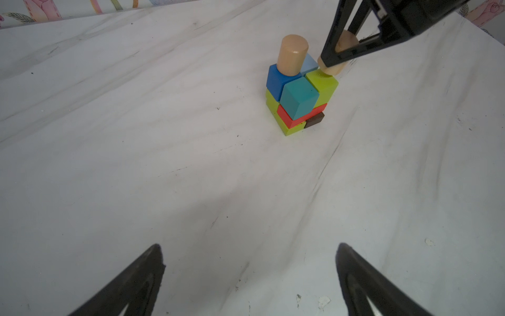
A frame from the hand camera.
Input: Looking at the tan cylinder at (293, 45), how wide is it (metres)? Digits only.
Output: 0.028
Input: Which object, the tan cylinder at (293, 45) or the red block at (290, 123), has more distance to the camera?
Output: red block
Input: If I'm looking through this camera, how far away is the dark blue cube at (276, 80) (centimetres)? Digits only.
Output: 21.6
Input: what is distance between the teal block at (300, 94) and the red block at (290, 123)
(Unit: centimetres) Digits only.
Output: 3.7
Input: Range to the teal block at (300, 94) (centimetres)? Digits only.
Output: 20.0
